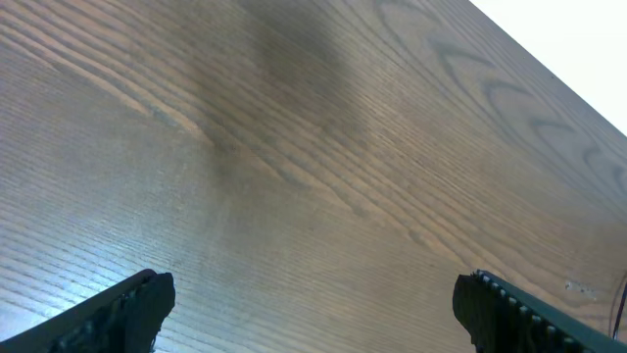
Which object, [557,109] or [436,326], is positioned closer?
[436,326]

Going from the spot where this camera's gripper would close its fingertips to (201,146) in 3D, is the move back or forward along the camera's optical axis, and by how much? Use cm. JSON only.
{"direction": "forward", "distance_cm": 20.4}

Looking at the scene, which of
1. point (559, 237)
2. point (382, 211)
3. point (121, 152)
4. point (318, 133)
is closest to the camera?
point (121, 152)

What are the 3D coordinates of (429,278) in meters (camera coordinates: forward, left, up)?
(0.389, -0.139, -0.125)

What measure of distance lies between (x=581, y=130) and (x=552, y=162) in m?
0.101

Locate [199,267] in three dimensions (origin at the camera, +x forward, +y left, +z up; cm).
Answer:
(29.1, 10.7, -8.3)

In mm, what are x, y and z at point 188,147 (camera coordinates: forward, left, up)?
(295, 118, 27)

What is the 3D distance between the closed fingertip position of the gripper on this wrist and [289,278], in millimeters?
239

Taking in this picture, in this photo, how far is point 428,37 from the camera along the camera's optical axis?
1.366 feet

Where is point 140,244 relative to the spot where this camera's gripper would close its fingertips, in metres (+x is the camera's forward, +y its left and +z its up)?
(0.179, 0.151, -0.025)

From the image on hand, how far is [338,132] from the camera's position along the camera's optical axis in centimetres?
35.6

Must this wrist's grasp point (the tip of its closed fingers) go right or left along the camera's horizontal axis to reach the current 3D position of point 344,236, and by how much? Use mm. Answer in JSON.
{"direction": "right", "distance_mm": 32}

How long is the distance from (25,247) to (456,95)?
482 mm

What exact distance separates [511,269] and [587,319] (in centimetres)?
19.0

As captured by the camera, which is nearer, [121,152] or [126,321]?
[126,321]

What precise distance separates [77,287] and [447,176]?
1.331ft

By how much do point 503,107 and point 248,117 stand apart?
37.2cm

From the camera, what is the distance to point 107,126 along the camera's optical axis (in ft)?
0.890

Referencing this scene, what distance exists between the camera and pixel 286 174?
32.9 centimetres

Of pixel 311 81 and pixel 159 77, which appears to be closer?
pixel 159 77

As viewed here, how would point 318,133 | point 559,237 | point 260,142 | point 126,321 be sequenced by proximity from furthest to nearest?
point 559,237, point 318,133, point 260,142, point 126,321

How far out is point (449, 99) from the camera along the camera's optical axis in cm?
42.2

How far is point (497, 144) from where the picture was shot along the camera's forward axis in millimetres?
451

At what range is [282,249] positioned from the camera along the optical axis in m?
0.322

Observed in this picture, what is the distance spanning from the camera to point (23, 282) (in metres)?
0.243

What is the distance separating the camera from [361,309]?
0.350m

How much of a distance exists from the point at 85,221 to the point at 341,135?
25.3 centimetres
